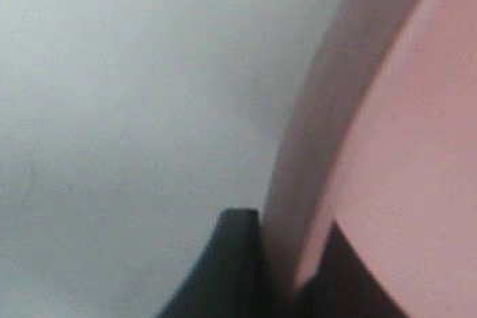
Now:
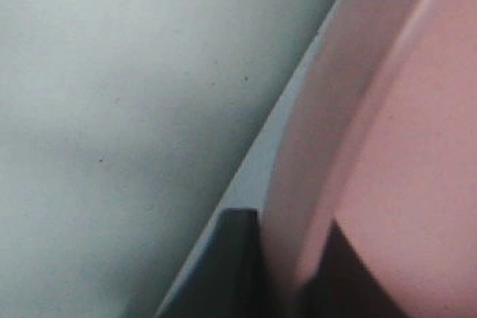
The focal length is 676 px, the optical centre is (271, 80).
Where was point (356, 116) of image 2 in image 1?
moved
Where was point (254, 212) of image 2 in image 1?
on the gripper
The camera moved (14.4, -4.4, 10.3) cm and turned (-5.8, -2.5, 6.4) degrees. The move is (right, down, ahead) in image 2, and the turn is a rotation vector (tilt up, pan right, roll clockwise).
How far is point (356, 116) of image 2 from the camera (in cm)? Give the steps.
In image 1: it moved, so can't triangulate
Depth ≈ 7.9 cm
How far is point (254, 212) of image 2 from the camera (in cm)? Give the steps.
In image 1: it moves with the camera, so can't triangulate
Depth ≈ 11.3 cm
